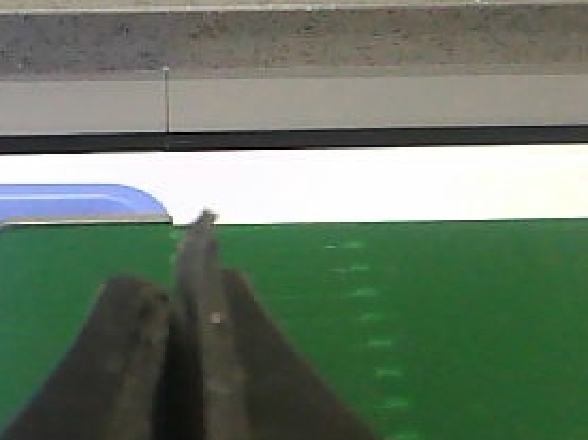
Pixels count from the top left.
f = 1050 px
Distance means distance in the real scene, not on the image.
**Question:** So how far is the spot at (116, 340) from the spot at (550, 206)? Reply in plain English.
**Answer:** Approximately 52.6 centimetres.

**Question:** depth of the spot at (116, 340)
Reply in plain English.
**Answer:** It's 9.5 centimetres away.

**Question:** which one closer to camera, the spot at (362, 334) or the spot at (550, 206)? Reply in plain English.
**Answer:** Looks like the spot at (362, 334).

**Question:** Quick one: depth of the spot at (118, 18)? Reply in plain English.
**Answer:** 57.4 centimetres from the camera.

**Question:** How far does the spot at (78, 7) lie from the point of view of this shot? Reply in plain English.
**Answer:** Its depth is about 57.4 centimetres.

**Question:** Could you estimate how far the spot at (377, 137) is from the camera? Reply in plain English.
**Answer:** Estimated at 64.4 centimetres.

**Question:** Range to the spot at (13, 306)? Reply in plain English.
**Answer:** Depth: 40.3 centimetres.

